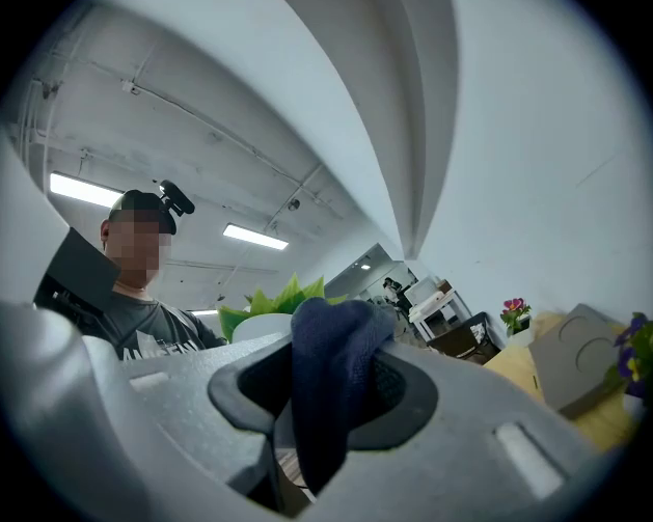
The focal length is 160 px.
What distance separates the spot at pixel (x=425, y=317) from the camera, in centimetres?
I'd estimate 149.3cm.

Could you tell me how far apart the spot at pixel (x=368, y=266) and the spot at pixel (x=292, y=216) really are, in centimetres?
I'd say 438.4cm.

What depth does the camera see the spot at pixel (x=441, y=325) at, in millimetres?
Estimated at 2672mm.

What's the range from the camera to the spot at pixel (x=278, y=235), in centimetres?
321.2cm.

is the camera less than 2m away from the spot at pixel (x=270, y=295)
No

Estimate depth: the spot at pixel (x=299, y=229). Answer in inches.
130.2in, roughly.

